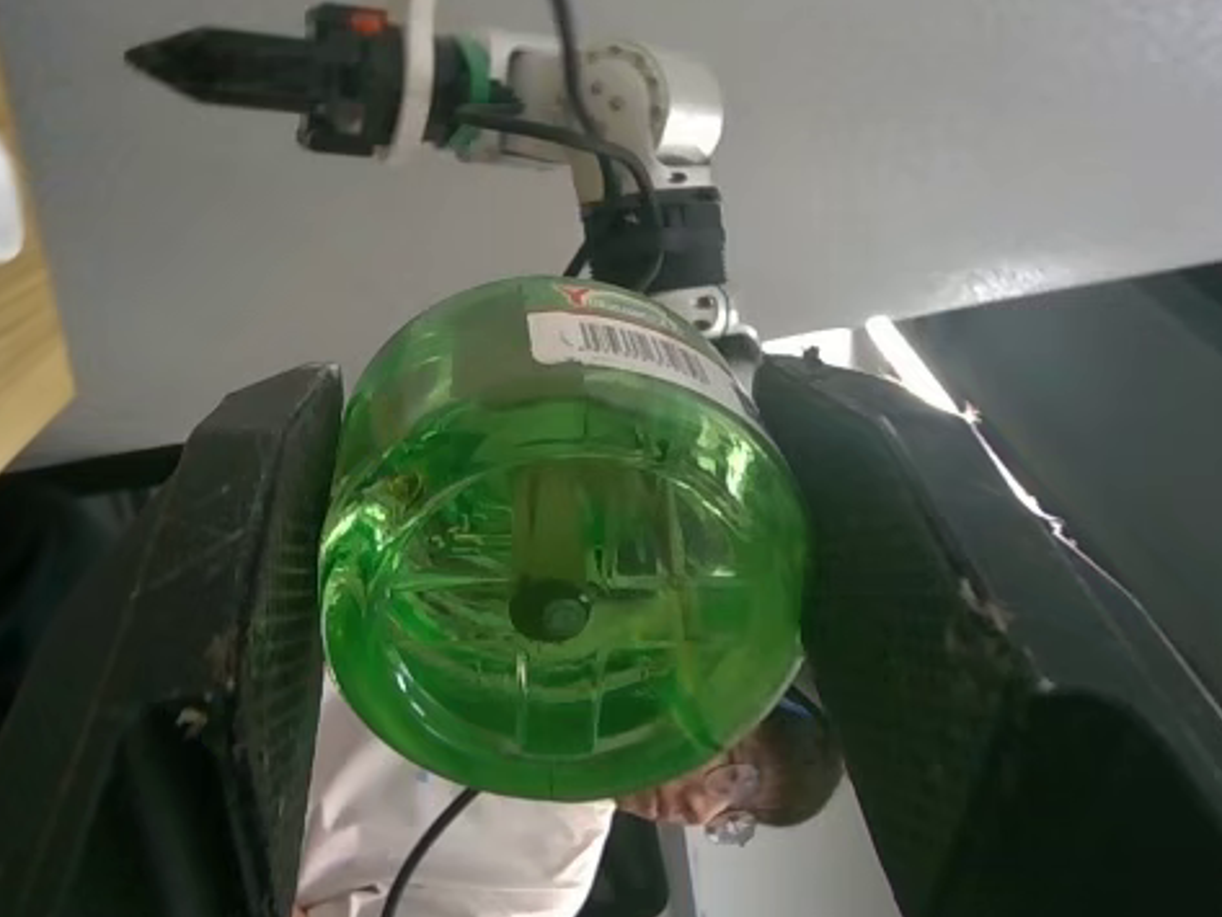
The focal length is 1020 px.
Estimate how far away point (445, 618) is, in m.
0.086
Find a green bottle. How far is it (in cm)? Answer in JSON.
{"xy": [564, 535], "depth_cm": 8.2}
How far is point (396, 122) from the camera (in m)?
0.388
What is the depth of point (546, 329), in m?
0.089
